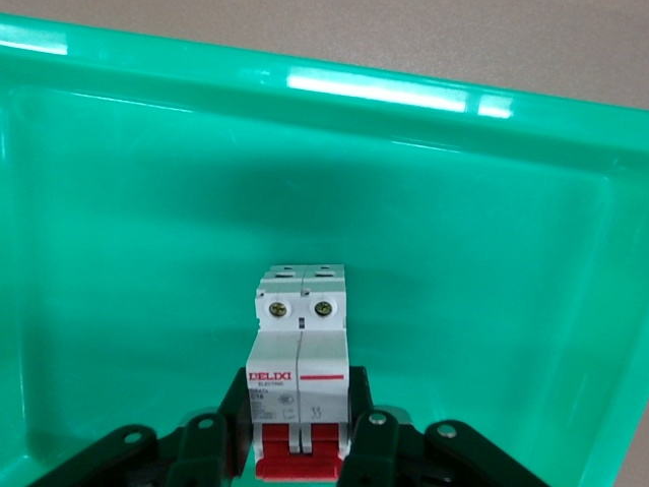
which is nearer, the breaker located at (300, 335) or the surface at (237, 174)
the breaker located at (300, 335)
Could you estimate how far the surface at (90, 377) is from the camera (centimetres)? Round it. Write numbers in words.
twenty-two centimetres
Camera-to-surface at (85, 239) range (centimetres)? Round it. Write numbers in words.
twenty centimetres
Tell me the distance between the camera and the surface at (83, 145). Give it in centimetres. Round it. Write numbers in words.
nineteen centimetres
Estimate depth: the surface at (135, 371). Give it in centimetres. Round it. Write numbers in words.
twenty-two centimetres
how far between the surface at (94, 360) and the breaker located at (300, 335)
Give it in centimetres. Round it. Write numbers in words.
thirteen centimetres
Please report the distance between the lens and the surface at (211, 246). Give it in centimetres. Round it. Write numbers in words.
twenty centimetres
